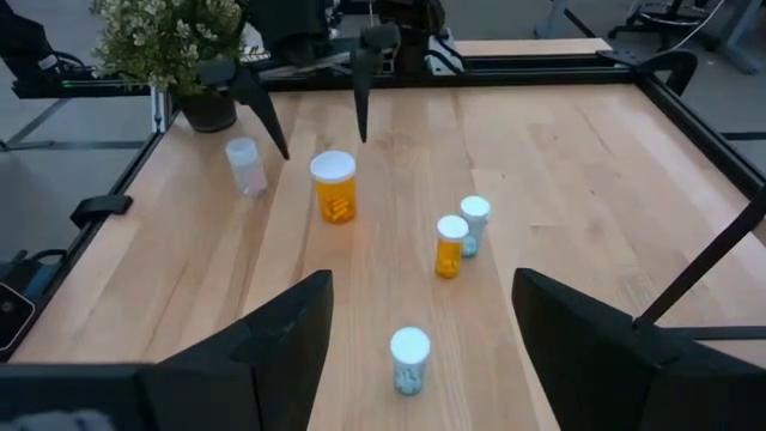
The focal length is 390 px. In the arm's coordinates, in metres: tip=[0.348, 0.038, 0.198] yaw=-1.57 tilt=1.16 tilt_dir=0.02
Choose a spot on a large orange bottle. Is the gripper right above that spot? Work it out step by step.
Large orange bottle: pixel (333, 186)
Where the gripper would land: below the picture
Error right in the picture ~ -0.067 m
Error up in the picture ~ 0.228 m
Picture right, in the arm's axes = (cos(yaw), sin(yaw)) = (cos(-1.57), sin(-1.57)) = (0.001, -1.000)
Picture up, in the arm's axes = (-sin(yaw), cos(yaw)) = (1.000, 0.001)
Move = error right * picture right + error up * picture up = -0.067 * (0.001, -1.000) + 0.228 * (1.000, 0.001) = (0.228, 0.067) m
New position = tip + move = (0.348, 0.038) + (0.228, 0.067) = (0.576, 0.105) m
Length of the move = sqrt(0.228**2 + 0.067**2) = 0.238 m
Lined up (within 0.02 m)? 0.238 >= 0.02, so no
